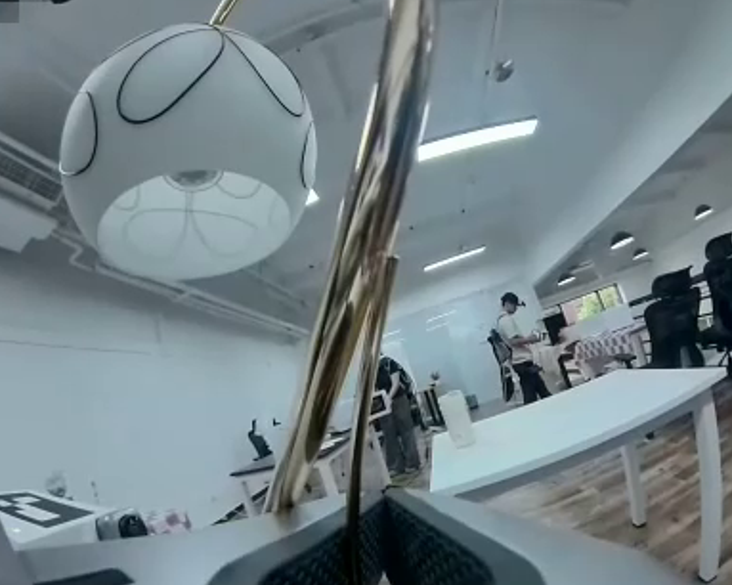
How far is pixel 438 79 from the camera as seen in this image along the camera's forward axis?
2.524 metres

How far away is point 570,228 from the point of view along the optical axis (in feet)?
12.732

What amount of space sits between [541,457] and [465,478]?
19.1 cm

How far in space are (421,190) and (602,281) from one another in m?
4.794

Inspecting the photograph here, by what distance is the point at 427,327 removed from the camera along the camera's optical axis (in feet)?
17.489

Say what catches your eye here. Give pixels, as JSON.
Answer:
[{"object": "lamp stem", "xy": [377, 190]}, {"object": "shade", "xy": [188, 151]}]

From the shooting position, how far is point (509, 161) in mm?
3917

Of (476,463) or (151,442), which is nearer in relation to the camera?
(476,463)

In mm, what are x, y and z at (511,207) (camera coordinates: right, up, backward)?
(2785, 1735, -5252)

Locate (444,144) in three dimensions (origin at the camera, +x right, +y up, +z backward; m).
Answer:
(0.634, 1.263, -2.311)

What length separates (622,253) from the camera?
496.9 cm

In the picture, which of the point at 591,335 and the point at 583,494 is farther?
the point at 591,335

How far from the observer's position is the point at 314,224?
4321mm

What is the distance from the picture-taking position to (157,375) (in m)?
2.787

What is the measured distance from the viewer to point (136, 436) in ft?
7.316

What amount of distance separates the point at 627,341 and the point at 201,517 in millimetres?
4671

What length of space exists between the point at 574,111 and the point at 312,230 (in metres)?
3.915

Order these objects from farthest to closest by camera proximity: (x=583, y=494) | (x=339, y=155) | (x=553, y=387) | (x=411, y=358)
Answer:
(x=411, y=358), (x=553, y=387), (x=339, y=155), (x=583, y=494)
